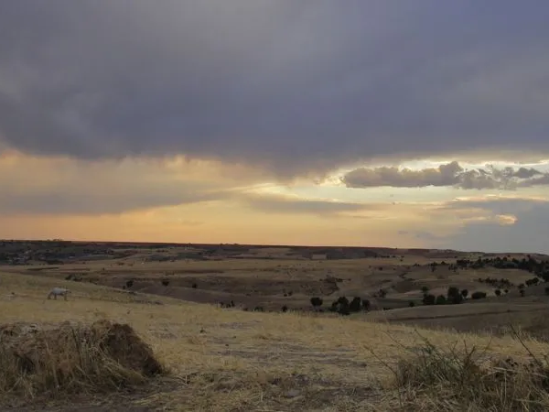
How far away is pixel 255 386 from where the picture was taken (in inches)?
315

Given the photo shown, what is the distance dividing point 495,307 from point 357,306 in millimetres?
12540

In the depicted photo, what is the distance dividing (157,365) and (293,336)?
7.45 m

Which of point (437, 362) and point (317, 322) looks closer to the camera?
point (437, 362)

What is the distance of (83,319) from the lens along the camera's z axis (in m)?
21.3

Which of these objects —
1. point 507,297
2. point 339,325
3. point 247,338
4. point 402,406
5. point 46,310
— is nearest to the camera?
point 402,406

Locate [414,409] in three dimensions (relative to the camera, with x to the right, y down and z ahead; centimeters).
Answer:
(149, 218, 665)

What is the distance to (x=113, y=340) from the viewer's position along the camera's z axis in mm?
8912

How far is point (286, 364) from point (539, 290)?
42.3m

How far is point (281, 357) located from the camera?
11521 mm

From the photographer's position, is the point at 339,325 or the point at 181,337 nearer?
the point at 181,337

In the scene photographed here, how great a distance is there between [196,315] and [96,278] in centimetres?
5615

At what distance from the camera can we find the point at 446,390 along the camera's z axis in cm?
678

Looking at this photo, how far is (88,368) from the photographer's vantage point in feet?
27.7

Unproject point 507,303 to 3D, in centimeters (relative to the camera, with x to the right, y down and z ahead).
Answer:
(1536, 644, 4074)

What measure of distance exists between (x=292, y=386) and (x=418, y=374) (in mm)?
1681

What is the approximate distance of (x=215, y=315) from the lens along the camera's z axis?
83.5 ft

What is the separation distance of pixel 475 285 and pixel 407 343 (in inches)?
2193

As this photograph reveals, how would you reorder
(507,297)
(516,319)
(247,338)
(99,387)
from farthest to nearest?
(507,297) → (516,319) → (247,338) → (99,387)

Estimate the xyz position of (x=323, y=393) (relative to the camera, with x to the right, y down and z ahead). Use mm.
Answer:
(601, 2293, 7660)

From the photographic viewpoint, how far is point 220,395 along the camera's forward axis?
7.76 metres

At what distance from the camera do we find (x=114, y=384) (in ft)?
27.4

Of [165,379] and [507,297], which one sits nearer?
[165,379]
